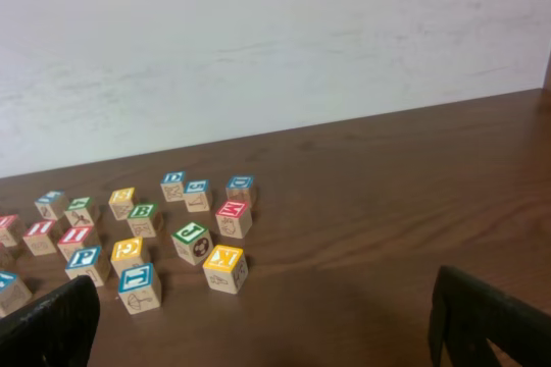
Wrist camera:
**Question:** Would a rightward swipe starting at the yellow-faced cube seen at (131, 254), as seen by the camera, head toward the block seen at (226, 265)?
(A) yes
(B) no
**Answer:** (A)

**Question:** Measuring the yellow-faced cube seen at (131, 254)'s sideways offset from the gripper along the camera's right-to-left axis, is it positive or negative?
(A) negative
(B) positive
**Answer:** (B)

